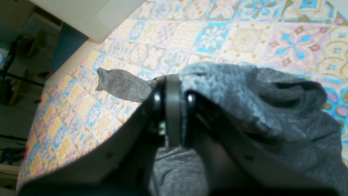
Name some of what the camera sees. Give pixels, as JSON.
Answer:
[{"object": "t-shirt", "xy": [259, 107]}]

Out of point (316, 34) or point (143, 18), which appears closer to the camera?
point (316, 34)

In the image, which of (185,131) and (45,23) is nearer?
(185,131)

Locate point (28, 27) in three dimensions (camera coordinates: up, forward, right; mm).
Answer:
(1229, 2972, -2529)

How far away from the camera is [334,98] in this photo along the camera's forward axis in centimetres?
23.8

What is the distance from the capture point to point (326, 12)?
0.922 feet

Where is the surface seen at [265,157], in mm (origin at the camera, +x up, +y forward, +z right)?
(-20, 57, 31)

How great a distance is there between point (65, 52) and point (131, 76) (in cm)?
92.0

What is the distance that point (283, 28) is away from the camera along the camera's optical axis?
0.318 metres

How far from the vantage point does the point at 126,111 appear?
0.528 meters

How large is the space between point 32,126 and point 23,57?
2669 mm

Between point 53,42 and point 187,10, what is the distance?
362.3 centimetres

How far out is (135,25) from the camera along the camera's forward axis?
2.219ft

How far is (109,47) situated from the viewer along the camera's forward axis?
2.500 ft

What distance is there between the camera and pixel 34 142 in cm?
94.9

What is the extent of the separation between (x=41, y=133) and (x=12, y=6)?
10.701 ft

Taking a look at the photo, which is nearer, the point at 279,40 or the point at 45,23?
the point at 279,40

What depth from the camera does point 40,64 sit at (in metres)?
3.088
